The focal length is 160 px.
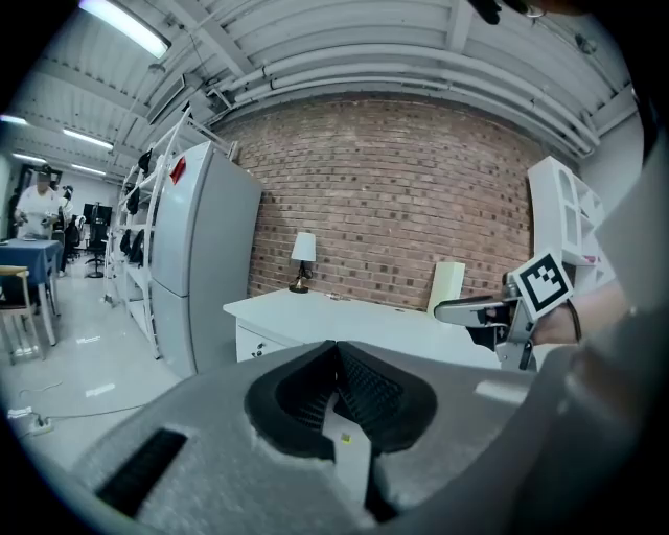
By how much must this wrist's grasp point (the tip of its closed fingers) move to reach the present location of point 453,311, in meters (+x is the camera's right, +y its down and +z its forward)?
(0.154, 0.010, 0.073)

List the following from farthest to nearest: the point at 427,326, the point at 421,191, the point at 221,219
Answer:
the point at 421,191, the point at 221,219, the point at 427,326

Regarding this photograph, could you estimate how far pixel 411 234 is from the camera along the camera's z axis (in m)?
0.945

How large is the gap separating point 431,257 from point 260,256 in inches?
48.68

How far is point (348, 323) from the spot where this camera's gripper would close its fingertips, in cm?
55.9

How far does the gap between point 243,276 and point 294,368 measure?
1213mm

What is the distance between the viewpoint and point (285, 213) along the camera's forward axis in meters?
1.138

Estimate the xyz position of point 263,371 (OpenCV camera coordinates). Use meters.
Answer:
(-0.035, 0.051, 0.064)

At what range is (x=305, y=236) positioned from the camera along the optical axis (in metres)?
0.955

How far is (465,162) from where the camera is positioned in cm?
83.6

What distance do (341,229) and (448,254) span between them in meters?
0.731

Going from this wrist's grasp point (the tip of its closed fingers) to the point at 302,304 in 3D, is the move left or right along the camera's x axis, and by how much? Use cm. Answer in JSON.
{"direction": "left", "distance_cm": 17.3}

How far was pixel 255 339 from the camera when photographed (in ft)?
1.855

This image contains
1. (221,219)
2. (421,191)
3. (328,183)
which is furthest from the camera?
(328,183)

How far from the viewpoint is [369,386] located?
7.1cm

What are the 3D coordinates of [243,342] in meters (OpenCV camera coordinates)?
(-0.397, 0.329, 0.585)

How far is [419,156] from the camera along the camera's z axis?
3.005 feet

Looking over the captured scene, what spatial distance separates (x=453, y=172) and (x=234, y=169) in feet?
4.813

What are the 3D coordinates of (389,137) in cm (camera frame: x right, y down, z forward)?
(40.6, -96.8, 95.9)

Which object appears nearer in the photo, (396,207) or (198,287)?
(198,287)

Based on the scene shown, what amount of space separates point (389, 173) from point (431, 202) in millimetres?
342

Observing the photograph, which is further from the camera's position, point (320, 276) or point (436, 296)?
point (320, 276)

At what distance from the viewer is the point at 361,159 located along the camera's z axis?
1.009 metres

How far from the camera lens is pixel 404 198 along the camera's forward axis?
37.45 inches

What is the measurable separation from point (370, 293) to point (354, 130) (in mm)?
1254

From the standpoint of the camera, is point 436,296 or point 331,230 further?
point 331,230

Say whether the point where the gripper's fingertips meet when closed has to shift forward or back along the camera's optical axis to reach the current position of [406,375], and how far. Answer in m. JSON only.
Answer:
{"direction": "back", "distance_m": 0.049}
